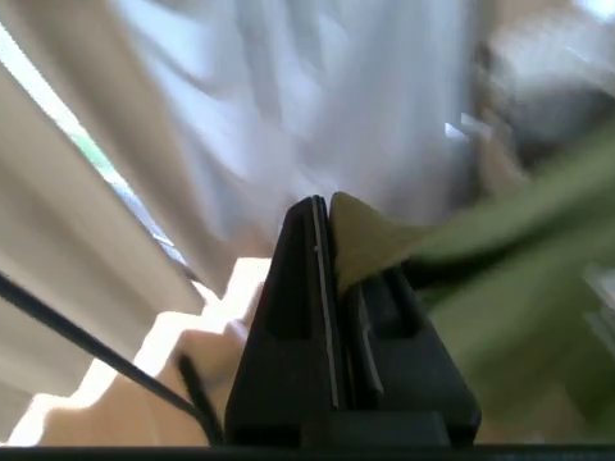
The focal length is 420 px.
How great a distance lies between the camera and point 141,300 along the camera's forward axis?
3.345 feet

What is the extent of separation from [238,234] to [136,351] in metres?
0.435

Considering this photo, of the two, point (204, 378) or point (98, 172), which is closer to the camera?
point (98, 172)

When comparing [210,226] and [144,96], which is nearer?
[144,96]

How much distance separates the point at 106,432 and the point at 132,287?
0.397 meters

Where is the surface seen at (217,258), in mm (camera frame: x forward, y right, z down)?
(1044, -230, 69)

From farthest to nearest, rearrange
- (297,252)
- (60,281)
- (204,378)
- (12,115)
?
1. (204,378)
2. (60,281)
3. (12,115)
4. (297,252)

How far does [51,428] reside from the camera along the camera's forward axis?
3.499 ft

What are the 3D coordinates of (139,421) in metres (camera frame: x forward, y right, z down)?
(1.043, -0.431, 0.488)

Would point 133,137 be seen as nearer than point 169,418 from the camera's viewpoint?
Yes

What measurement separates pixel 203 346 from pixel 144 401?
0.201 meters

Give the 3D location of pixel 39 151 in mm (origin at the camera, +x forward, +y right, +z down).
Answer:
(676, -447, -131)

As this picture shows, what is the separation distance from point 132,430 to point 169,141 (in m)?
0.741

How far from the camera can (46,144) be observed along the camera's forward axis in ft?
2.196

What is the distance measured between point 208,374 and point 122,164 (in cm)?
59.8

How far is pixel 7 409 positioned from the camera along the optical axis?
1.005 metres

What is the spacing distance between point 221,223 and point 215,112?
467mm

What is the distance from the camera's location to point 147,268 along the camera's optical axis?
0.961 metres

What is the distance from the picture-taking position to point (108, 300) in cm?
95.1

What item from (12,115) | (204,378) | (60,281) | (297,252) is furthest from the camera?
(204,378)

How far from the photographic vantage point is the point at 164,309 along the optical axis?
1104mm

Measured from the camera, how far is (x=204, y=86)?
1.675ft

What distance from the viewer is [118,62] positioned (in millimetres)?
671
